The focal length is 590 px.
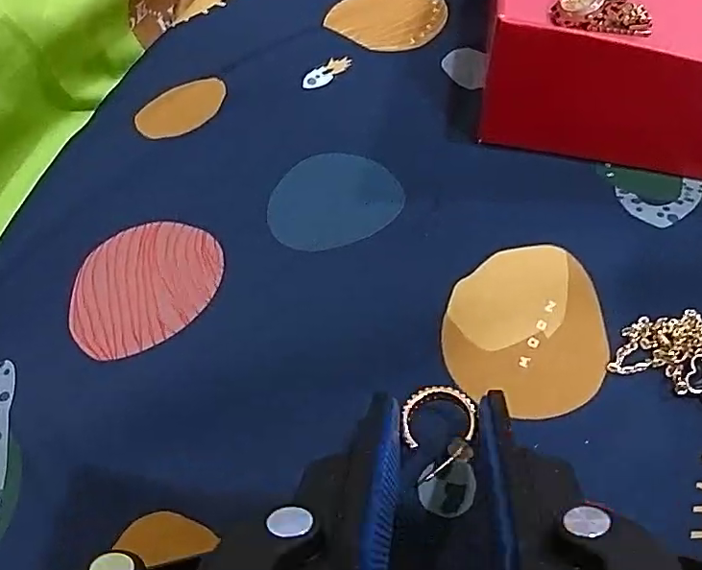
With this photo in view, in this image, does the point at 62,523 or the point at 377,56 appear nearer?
the point at 62,523

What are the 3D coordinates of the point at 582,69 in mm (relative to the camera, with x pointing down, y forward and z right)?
(-61, 150, 64)

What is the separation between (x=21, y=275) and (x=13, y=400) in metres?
0.043

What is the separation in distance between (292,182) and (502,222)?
0.212 feet

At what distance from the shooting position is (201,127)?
0.197m

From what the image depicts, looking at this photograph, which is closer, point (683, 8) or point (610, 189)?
point (610, 189)

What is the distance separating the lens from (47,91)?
0.197m

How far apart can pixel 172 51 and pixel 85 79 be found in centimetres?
3.9

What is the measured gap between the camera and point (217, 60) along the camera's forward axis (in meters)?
0.218

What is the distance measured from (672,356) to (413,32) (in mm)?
159

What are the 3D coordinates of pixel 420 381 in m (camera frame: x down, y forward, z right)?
(0.024, 0.143, 0.017)

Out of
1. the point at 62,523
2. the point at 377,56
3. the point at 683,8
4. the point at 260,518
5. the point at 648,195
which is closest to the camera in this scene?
the point at 260,518

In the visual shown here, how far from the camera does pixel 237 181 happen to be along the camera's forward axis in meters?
0.181

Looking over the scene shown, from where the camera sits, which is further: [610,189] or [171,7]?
[171,7]

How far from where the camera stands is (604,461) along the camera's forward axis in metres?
0.130

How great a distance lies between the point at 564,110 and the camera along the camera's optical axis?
165mm

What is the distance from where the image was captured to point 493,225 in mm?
166

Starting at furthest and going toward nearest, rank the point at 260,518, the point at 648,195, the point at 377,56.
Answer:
1. the point at 377,56
2. the point at 648,195
3. the point at 260,518

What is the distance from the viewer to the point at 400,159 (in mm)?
183

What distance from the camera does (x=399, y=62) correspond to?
211mm

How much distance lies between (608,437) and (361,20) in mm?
186

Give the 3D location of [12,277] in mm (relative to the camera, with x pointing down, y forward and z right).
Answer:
(-1, 167, -109)

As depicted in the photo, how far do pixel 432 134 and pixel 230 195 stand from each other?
6.8cm
